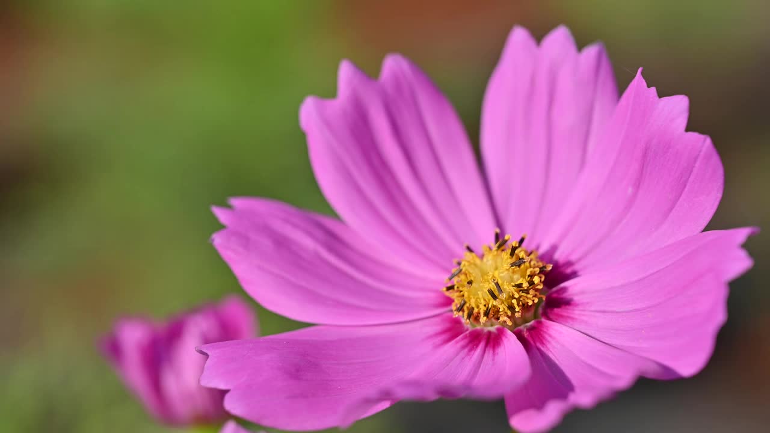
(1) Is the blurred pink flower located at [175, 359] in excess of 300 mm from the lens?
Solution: no
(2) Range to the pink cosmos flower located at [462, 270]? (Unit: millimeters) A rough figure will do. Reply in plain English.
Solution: In camera coordinates, the pink cosmos flower located at [462, 270] has a depth of 160 mm.
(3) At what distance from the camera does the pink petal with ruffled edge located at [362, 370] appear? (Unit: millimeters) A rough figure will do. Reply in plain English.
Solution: The estimated depth of the pink petal with ruffled edge located at [362, 370] from the camera is 139 mm.
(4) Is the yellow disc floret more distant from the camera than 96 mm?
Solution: yes
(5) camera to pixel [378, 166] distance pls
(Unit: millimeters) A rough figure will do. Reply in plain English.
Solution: From the viewpoint of this photo, pixel [378, 166] is 162 mm away.
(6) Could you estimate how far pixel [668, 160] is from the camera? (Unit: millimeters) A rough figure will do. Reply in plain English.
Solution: Pixel [668, 160] sits 138 mm from the camera.
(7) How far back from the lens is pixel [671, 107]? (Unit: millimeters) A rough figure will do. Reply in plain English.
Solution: The estimated depth of pixel [671, 107] from the camera is 136 mm.
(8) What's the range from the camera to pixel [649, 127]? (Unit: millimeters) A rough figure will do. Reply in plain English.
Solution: The distance from the camera to pixel [649, 127] is 139 mm.
